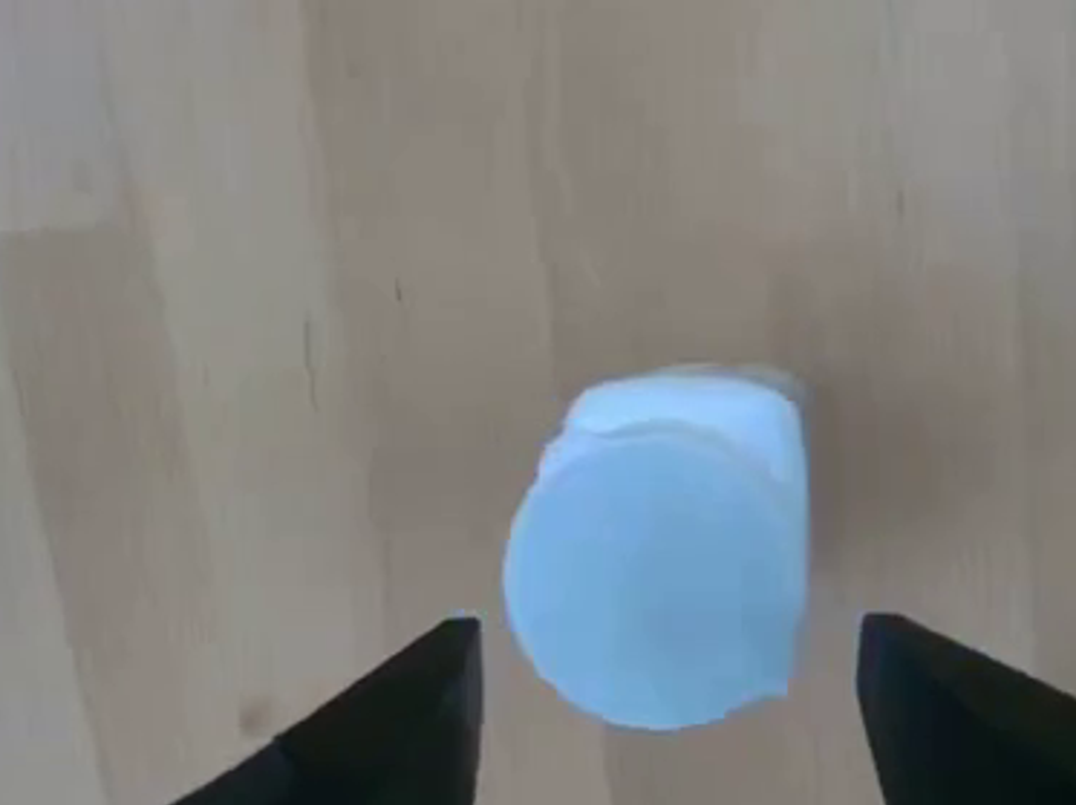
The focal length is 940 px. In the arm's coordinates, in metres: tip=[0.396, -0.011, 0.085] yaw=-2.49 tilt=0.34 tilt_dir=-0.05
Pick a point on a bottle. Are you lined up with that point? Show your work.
Bottle: pixel (656, 543)
Spot straight below the gripper: (698, 640)
Offset right in the image ≈ -0.006 m
Offset up in the image ≈ 0.011 m
Image right, in the arm's axes = (cos(yaw), sin(yaw)) = (cos(-2.49), sin(-2.49)) = (-0.795, -0.606)
Image up, in the arm's axes = (-sin(yaw), cos(yaw)) = (0.606, -0.795)
Move = offset right × image right + offset up × image up = -0.006 × (-0.795, -0.606) + 0.011 × (0.606, -0.795) = (0.011, -0.005) m
New position = tip + move = (0.396, -0.011) + (0.011, -0.005) = (0.407, -0.016) m
Length of the move = √(0.011² + (-0.005)²) = 0.012 m
Lined up (within 0.02 m)? 0.012 < 0.02, so yes
